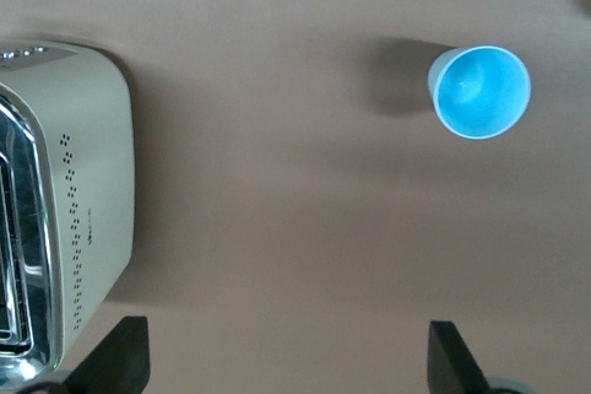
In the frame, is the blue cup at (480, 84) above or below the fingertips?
above
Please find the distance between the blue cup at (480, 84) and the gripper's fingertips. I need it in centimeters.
37.1 cm
